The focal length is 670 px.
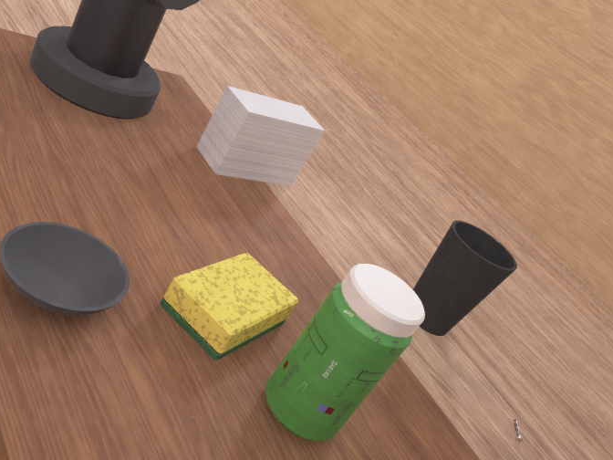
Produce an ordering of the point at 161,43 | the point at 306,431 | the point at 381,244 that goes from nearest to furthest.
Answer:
the point at 306,431 → the point at 381,244 → the point at 161,43

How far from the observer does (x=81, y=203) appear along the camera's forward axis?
550 millimetres

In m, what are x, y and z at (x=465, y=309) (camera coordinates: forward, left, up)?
(0.667, -0.155, -0.078)

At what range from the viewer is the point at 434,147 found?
1283 mm

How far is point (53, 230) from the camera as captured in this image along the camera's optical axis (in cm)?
47.3

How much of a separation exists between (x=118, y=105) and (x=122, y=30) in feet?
0.247

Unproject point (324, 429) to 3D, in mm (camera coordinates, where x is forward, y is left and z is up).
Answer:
(455, -12, -134)

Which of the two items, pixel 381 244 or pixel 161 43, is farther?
pixel 161 43

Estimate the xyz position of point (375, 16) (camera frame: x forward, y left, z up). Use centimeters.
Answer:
(144.3, -14.6, 45.3)

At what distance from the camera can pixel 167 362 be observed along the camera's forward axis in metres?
0.454

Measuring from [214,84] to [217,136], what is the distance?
249mm

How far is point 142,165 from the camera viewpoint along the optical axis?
0.654 meters

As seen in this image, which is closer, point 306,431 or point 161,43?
point 306,431

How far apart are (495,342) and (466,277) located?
0.452 feet

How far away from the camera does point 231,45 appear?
45.08 inches

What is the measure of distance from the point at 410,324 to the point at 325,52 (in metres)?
1.136

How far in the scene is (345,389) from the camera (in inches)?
17.15

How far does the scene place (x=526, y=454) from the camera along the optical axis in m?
0.596

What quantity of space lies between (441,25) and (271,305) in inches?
37.82

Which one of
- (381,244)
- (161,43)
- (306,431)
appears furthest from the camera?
(161,43)

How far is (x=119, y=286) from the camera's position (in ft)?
1.525

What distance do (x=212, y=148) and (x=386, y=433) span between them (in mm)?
360
